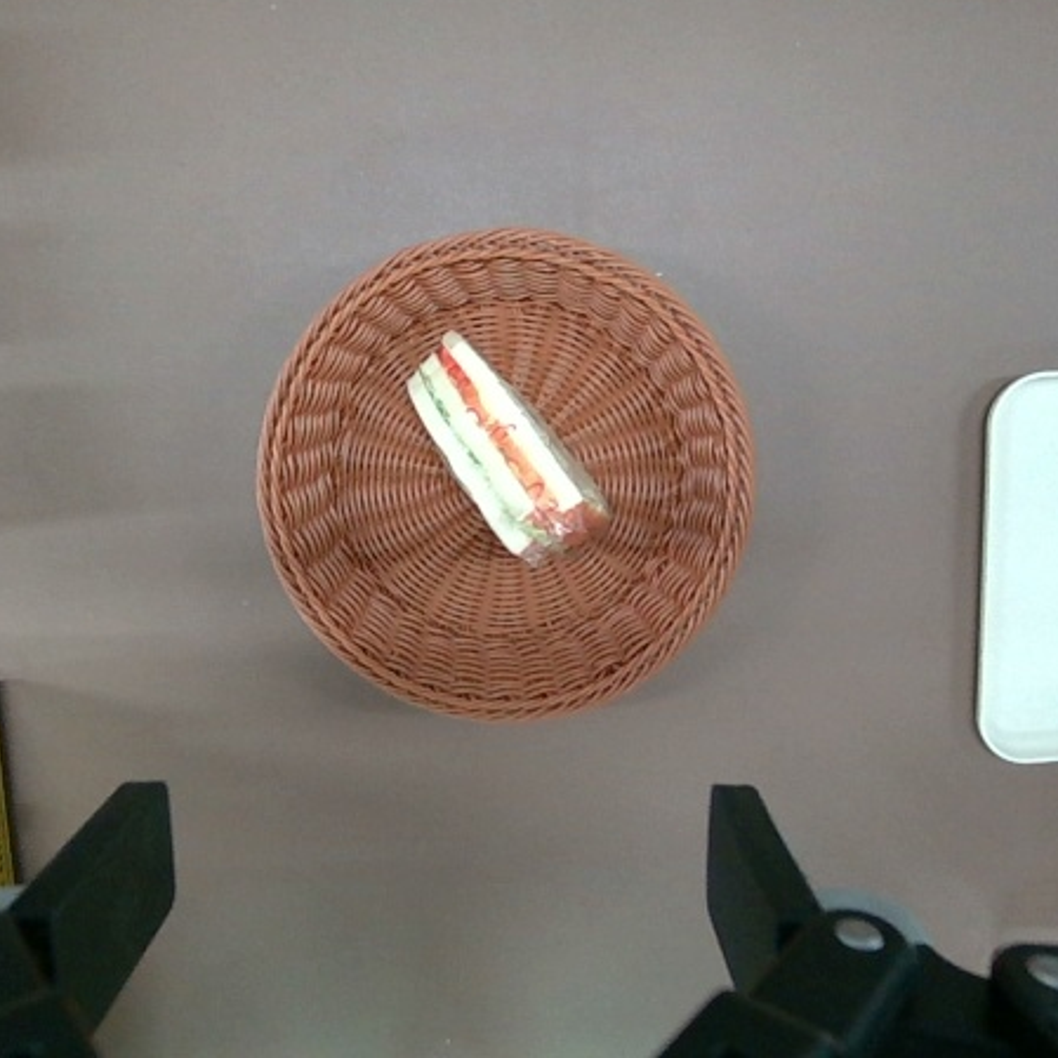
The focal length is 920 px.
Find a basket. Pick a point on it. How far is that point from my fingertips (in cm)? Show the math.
Where the fingertips would meet: at (447, 797), depth ≈ 16.3 cm
Basket: at (397, 573), depth ≈ 59.1 cm
Ahead = object depth - fingertip depth = 59.1 - 16.3 = 42.8 cm
Right of the fingertips ≈ -6.4 cm
Down from the fingertips ≈ -0.8 cm
Total distance = sqrt(ahead^2 + right^2 + down^2) = sqrt(42.8^2 + (-6.4)^2 + (-0.8)^2) = 43.3 cm
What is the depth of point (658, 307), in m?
0.518
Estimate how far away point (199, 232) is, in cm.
56.8
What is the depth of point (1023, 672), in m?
0.618
